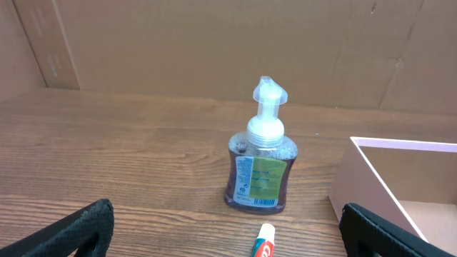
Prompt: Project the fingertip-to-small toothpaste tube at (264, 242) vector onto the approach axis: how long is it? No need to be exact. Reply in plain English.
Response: Ignoring sideways offset, the small toothpaste tube at (264, 242) is ahead of the fingertips along the approach axis by 10 cm.

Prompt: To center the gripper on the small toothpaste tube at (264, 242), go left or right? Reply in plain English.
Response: Compared with the jaws, the small toothpaste tube at (264, 242) is off to the right.

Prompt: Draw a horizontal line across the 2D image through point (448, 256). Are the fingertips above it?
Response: Yes.

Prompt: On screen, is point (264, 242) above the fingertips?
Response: No.

